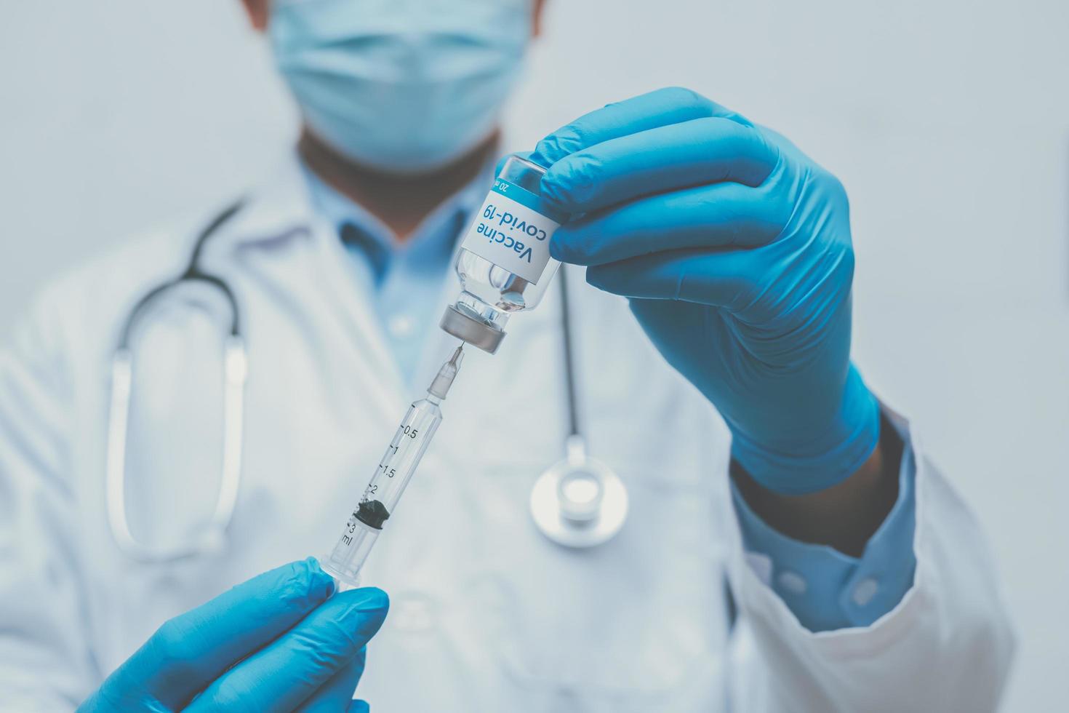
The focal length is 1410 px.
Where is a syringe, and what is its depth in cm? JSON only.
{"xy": [389, 479], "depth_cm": 48.6}
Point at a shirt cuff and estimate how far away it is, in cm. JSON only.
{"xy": [834, 571], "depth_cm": 51.5}
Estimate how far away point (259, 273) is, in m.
0.63
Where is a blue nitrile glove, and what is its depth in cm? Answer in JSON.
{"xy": [723, 271], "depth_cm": 46.0}
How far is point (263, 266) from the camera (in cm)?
62.8
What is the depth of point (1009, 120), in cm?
74.3
